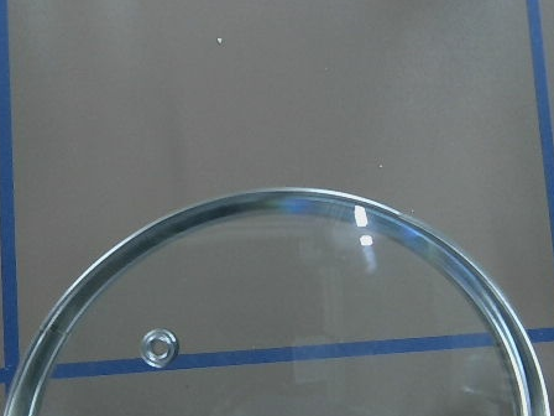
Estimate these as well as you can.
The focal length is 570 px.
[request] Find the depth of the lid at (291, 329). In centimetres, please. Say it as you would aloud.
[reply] forty centimetres
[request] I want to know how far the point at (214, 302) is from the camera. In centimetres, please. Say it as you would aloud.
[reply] forty centimetres
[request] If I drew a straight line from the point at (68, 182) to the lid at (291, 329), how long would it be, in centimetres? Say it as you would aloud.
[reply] nineteen centimetres
